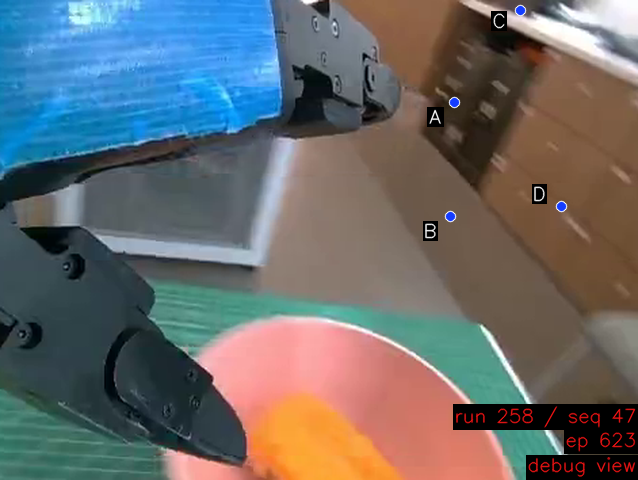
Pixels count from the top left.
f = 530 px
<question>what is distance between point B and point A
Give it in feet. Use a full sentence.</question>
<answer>Taking depth into account, point B and point A are 3.6ft apart.</answer>
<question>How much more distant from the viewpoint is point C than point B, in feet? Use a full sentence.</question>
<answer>Depth-wise, point C exceeds point B by 1.6ft.</answer>
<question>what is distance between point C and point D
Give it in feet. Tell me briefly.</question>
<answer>Straight-line distance, point C to point D: 4.7ft.</answer>
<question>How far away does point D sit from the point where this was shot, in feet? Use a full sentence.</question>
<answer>In camera coordinates, point D has a depth of 7.9ft.</answer>
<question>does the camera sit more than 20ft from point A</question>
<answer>no</answer>
